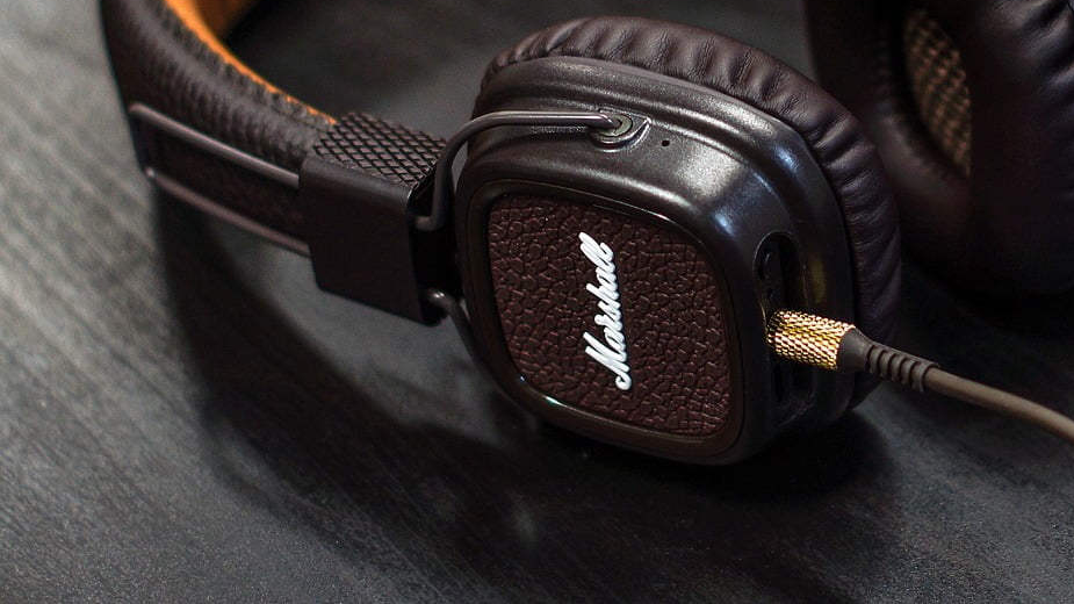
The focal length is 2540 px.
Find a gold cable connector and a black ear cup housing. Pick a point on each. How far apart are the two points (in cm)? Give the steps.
Gold cable connector: pixel (842, 349), depth ≈ 35.5 cm
Black ear cup housing: pixel (999, 65), depth ≈ 37.9 cm
Offset in the image plane ≈ 4.7 cm
Depth offset = 37.9 − 35.5 = 2.4 cm
Distance = √(offset in the image plane² + depth offset²) = √(4.7² + 2.4²) = 5.3 cm
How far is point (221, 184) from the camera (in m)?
0.406
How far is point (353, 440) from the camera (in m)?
0.399
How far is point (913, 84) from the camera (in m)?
0.419
